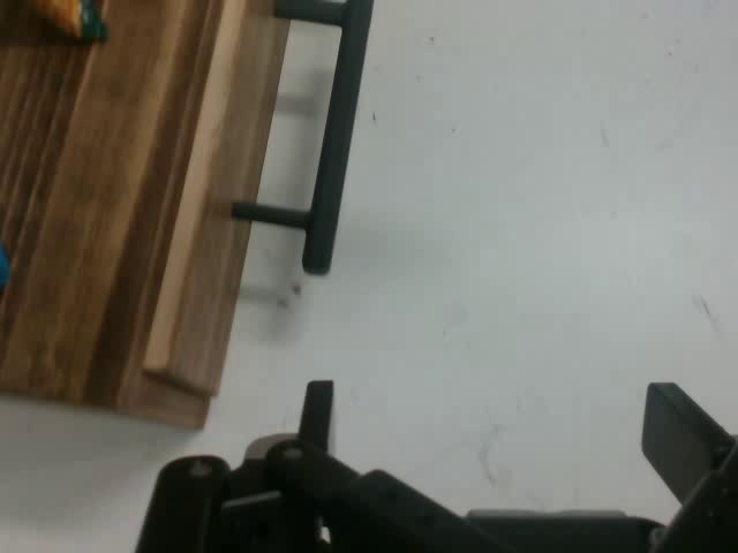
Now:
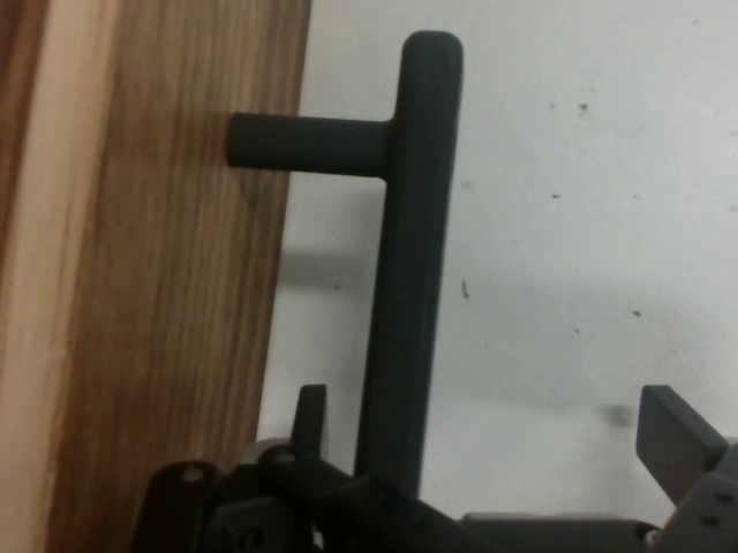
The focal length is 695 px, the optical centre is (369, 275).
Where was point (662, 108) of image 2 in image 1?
[465, 49]
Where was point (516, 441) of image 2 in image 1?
[393, 191]
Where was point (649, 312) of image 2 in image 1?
[457, 135]
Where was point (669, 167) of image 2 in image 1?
[467, 74]
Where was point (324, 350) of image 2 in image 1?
[299, 146]
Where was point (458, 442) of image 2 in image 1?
[365, 191]
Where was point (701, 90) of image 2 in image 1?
[483, 42]
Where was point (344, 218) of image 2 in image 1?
[312, 86]
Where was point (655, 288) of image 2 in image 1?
[460, 125]
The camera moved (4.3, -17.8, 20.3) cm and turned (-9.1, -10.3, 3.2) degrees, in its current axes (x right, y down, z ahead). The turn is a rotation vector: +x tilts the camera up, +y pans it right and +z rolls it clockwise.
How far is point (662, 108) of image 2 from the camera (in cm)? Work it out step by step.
Same point in image 1: (465, 49)
Lens distortion: small
Without the rotation = (465, 49) rotated by (9.1, 10.3, -3.2) degrees = (591, -104)
Shift in y = -104 − 108 = -212 px
Pixels from centre = -104 − 275 = -379 px
Depth = (focal length × move down − pixels from centre × move ahead) / shift = (695 × (-17.8) − (-379) × 20.3) / (-212) = (-12371 − (-7693.7)) / (-212) = -4677.3 / (-212) = 22.1 cm
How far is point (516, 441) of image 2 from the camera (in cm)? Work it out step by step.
Same point in image 1: (393, 191)
Lens distortion: small
Without the rotation = (393, 191) rotated by (9.1, 10.3, -3.2) degrees = (515, 67)
Shift in y = 67 − 441 = -374 px
Pixels from centre = 67 − 275 = -208 px
Depth = (focal length × move down − pixels from centre × move ahead) / shift = (695 × (-17.8) − (-208) × 20.3) / (-374) = (-12371 − (-4222.4)) / (-374) = -8148.6 / (-374) = 21.8 cm
